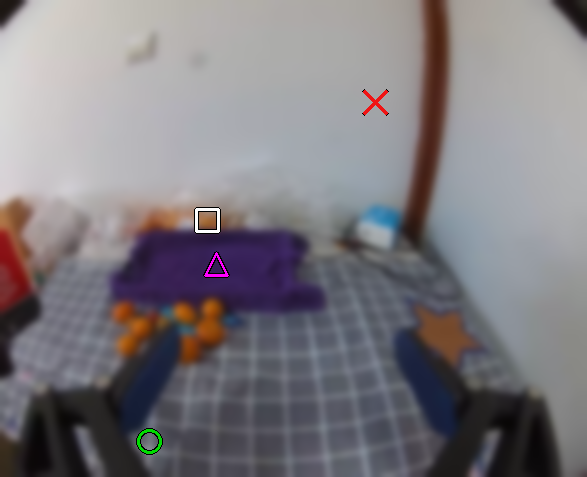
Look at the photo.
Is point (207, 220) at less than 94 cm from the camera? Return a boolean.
true
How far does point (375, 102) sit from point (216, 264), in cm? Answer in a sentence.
Point (216, 264) and point (375, 102) are 57.4 cm apart.
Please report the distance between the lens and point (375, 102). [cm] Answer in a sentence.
The range from the camera to point (375, 102) is 59.4 cm.
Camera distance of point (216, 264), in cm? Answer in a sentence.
Point (216, 264) appears at a camera distance of 49.4 cm.
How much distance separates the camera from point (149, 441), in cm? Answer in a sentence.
Point (149, 441) has a depth from the camera of 18.5 cm.
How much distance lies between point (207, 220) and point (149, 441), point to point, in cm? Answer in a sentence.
Point (149, 441) lies at a distance from point (207, 220) of about 50.7 cm.
